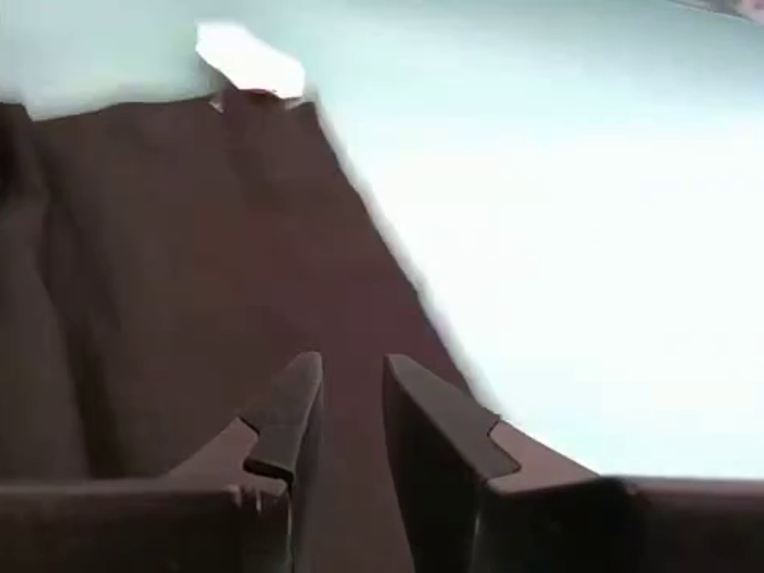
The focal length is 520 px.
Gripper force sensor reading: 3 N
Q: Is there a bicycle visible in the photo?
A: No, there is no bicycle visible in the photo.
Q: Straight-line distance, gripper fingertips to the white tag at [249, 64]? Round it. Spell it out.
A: Twenty-two centimetres
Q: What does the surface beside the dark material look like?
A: It is a pale, brightly lit surface with a slight blue-green tint.
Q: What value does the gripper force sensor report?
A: The gripper force sensor reports 3 N.
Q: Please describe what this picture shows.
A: The picture shows the two dark jaws of a gripper in front of a dark brown, fabric-like material with a small white piece at its upper edge, set against a pale, bright surface.
